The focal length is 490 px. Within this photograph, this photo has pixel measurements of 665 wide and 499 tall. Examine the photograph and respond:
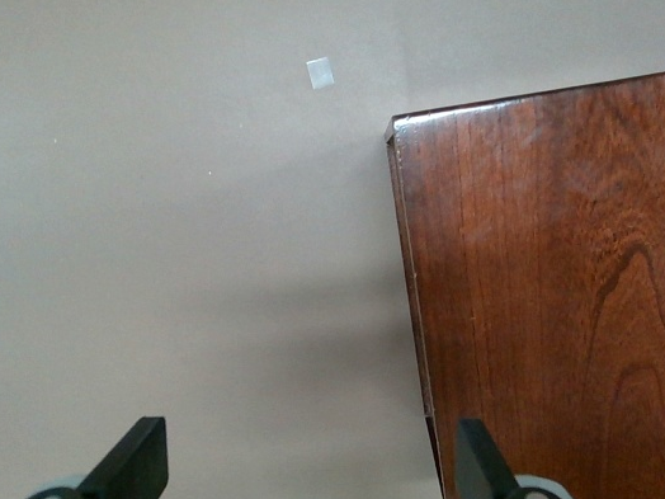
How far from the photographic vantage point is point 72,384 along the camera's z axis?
2.013 feet

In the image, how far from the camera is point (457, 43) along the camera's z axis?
518 mm

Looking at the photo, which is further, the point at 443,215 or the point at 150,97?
the point at 150,97

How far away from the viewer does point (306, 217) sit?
56.1 centimetres

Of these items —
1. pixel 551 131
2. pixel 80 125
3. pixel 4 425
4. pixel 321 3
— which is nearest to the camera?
pixel 551 131

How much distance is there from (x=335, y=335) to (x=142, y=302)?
233 millimetres

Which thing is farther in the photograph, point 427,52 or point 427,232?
point 427,52

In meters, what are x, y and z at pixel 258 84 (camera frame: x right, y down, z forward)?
(-0.081, -0.181, 0.539)

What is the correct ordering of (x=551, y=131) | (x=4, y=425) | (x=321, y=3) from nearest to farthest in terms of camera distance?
(x=551, y=131) < (x=321, y=3) < (x=4, y=425)

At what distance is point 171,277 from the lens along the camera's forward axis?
1.910 feet

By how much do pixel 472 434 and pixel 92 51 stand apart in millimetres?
577

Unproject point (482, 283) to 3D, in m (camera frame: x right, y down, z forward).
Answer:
(0.107, 0.024, 0.349)

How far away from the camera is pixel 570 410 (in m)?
0.362

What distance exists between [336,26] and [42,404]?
0.577 m

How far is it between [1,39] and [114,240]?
25.1cm

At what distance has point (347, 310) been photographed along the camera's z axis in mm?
576

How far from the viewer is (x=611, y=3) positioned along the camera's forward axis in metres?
0.501

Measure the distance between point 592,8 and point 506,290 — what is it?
1.161 feet

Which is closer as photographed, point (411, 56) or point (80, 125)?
point (411, 56)

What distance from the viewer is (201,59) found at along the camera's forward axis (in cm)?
53.7

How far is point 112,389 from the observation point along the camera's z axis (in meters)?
0.611

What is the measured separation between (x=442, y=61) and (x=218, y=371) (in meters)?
0.439

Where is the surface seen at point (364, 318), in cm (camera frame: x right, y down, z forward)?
(3.8, 8.0, 57.6)
